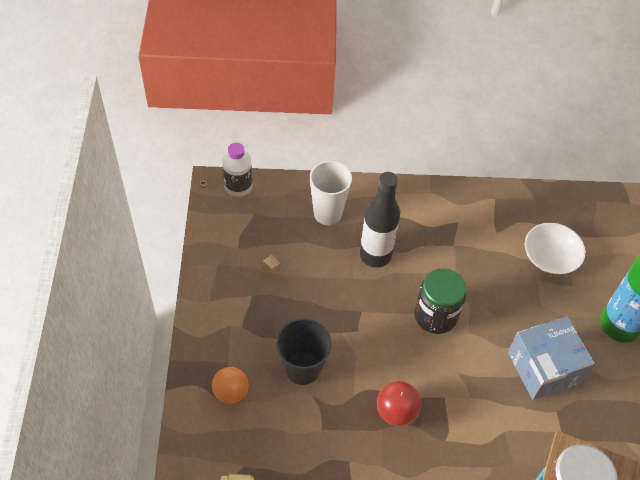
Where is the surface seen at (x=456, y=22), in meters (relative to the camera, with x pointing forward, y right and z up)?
(2.950, 0.455, 0.725)

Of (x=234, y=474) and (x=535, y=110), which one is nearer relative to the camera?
(x=234, y=474)

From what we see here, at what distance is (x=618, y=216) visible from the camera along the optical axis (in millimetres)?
1710

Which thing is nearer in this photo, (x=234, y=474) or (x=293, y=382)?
(x=234, y=474)

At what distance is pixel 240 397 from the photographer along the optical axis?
4.735ft

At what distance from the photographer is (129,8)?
2928mm

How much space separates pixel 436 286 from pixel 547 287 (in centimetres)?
25.6

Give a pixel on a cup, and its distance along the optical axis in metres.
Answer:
(303, 350), 1.519 metres

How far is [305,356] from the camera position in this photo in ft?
4.981

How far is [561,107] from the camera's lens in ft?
9.057

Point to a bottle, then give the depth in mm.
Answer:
(237, 170), 1635 mm

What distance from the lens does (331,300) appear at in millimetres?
1585

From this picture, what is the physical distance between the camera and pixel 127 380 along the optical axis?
1.934 metres

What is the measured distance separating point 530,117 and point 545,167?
19.5cm

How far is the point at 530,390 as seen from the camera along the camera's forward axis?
4.890ft

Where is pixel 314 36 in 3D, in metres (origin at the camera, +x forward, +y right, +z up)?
(2.576, -0.016, 0.593)

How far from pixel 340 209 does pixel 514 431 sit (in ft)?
1.638

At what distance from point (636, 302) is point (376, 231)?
0.445m

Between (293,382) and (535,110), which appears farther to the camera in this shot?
(535,110)
